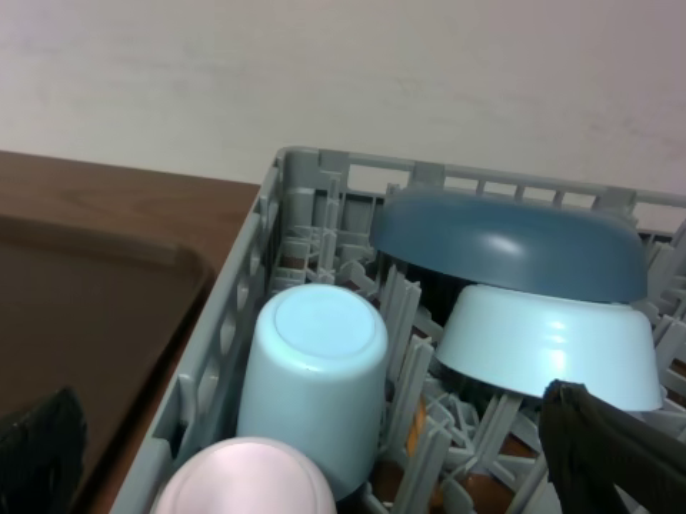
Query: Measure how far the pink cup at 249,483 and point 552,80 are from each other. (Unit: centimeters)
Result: 54.4 cm.
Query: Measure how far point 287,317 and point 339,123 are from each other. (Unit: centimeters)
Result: 41.8 cm.
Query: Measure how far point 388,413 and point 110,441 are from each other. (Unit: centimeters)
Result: 16.6 cm.
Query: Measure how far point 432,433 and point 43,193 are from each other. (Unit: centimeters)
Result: 51.5 cm.
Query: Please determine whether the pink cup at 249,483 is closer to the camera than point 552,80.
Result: Yes.
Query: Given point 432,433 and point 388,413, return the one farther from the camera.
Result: Point 388,413.
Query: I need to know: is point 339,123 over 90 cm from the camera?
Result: No.
